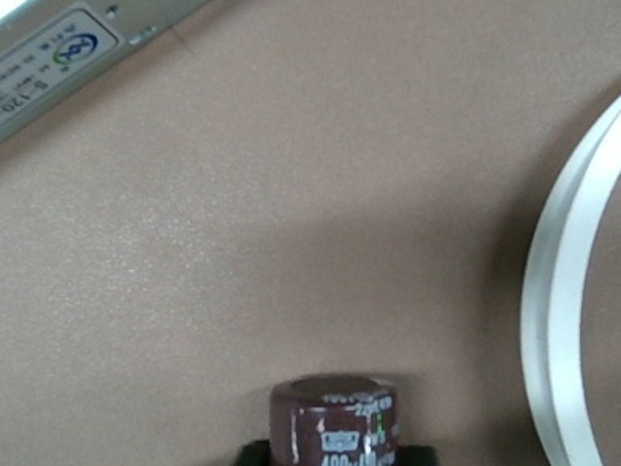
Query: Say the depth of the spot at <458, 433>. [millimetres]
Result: 153 millimetres.
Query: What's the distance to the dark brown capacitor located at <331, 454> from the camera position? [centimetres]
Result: 12.6 centimetres.
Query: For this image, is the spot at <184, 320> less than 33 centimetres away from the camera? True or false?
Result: True.
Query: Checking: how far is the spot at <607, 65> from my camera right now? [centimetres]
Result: 15.4 centimetres.
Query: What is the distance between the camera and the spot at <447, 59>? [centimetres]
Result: 15.8 centimetres.
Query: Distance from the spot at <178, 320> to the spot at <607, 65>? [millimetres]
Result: 129 millimetres.
